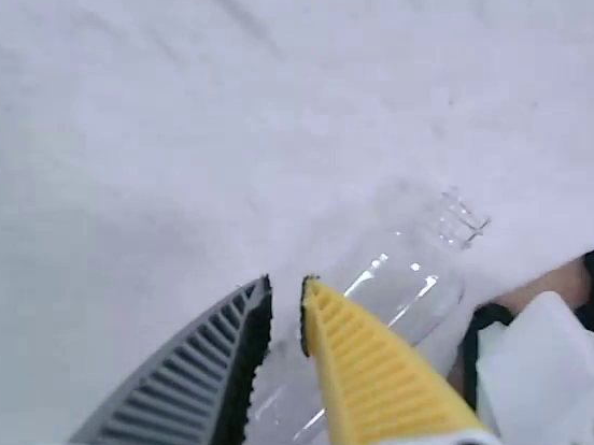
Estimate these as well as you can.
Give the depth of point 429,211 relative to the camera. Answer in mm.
183 millimetres
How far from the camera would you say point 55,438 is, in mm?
247 millimetres
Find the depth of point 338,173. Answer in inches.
7.1 inches
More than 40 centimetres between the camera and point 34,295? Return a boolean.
false
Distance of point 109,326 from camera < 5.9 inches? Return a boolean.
false
